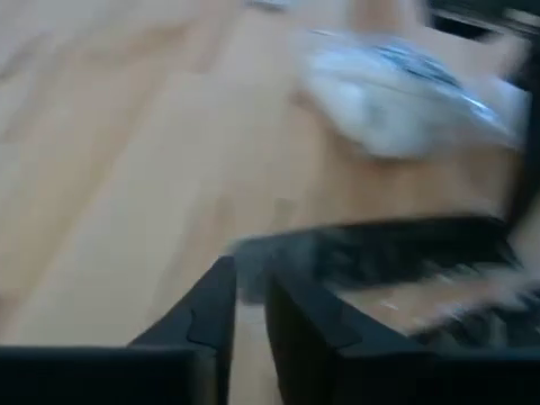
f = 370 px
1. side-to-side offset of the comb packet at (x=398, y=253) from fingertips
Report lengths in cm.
right: 6.5 cm
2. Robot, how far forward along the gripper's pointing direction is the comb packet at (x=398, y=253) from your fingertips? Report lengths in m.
about 0.041 m
